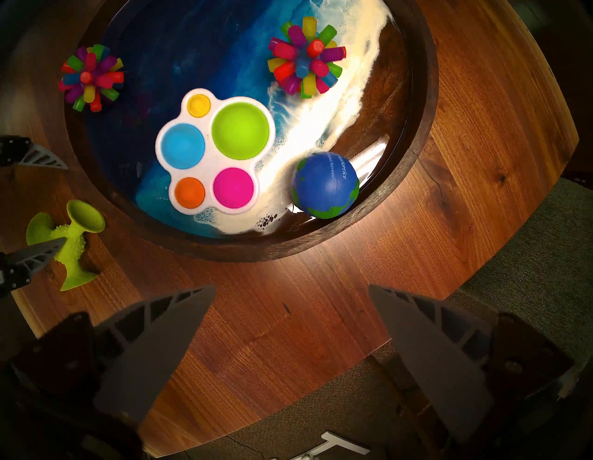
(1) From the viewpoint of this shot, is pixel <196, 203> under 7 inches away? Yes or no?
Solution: no
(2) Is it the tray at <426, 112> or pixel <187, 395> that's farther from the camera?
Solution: My answer is pixel <187, 395>.
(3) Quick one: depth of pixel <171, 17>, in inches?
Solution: 8.3 inches or so.
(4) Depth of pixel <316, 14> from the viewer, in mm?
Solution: It's about 224 millimeters away.
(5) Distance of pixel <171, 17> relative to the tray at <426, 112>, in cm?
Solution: Roughly 31.5 centimeters.
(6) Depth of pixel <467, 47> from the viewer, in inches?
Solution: About 10.0 inches.
